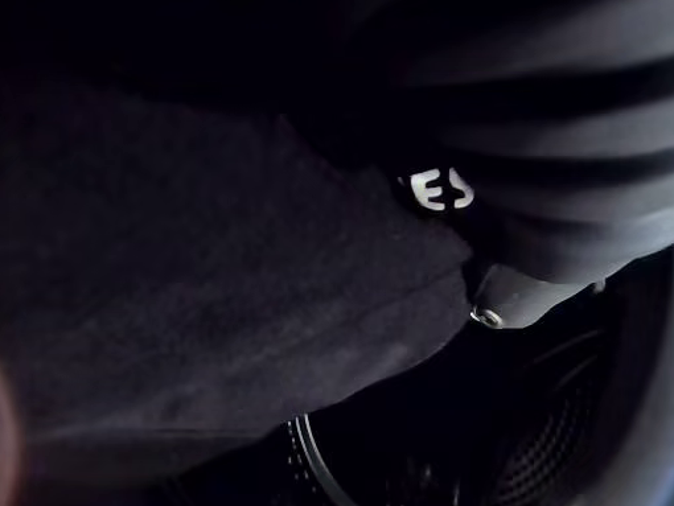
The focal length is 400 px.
Which has the larger distance to the camera, the spot at pixel (56, 245) or the spot at pixel (624, 205)?
A: the spot at pixel (56, 245) B: the spot at pixel (624, 205)
A
How far off is the spot at pixel (550, 300) from whoever took this picture?
A: 14 cm B: 23 cm C: 5 cm D: 9 cm
D
Give me the range from the camera to the spot at pixel (89, 432).
A: 10 cm B: 6 cm
A
How far from the spot at pixel (645, 200) is the spot at pixel (56, 245)?
A: 13 cm B: 19 cm C: 8 cm D: 29 cm
A
Measure how far the spot at pixel (116, 68) and the spot at pixel (89, 432) are from each other.
A: 3 cm B: 5 cm C: 8 cm
C
